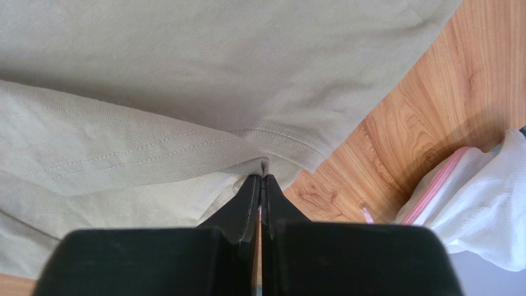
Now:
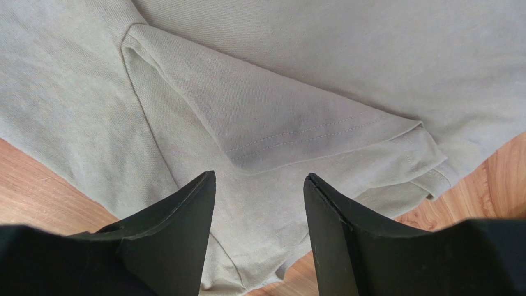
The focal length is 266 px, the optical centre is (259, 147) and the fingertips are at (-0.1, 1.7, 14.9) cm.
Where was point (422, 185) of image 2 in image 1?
[295, 160]
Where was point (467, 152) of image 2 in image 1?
[335, 122]
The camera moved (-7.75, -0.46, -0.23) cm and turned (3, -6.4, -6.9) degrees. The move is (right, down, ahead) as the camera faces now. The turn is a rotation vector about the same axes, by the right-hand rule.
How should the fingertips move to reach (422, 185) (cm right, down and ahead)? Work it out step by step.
In image 1: (295, 160)
Lens distortion: small
With the camera's turn undone = (295, 160) rotated by (-3, 6.4, 6.9) degrees = (323, 181)
Parallax in x = 323 - 422 = -99 px
Pixels from centre = 323 - 259 = 64 px
Depth = (focal length * move right - pixels from centre * move ahead) / parallax = (266 * (-7.75) - 64 * (-0.23)) / (-99) = (-2061.5 - (-14.72)) / (-99) = -2046.78 / (-99) = 20.7 cm
Right of the camera = (x - centre x) * depth / focal length = (422 - 259) * 20.7 / 266 = 12.7 cm
Down from the camera = (y - centre y) * depth / focal length = (185 - 147) * 20.7 / 266 = 3.0 cm
From the fingertips = (right, down, depth) - fingertips = (12.7, 3.0, 20.7) - (-0.1, 1.7, 14.9) = (12.8, 1.3, 5.8) cm
Between the fingers? no
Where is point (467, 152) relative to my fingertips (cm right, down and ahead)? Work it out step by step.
In image 1: (335, 122)
Lens distortion: small
With the camera's turn undone = (335, 122) rotated by (-3, 6.4, 6.9) degrees = (370, 147)
Parallax in x = 370 - 467 = -97 px
Pixels from centre = 370 - 259 = 111 px
Depth = (focal length * move right - pixels from centre * move ahead) / parallax = (266 * (-7.75) - 111 * (-0.23)) / (-97) = (-2061.5 - (-25.53)) / (-97) = -2035.97 / (-97) = 21.0 cm
Right of the camera ~ 16.7 cm
Down from the camera ~ 0.4 cm
From the fingertips = (right, down, depth) - fingertips = (16.7, 0.4, 21.0) - (-0.1, 1.7, 14.9) = (16.8, -1.3, 6.1) cm
Between the fingers? no
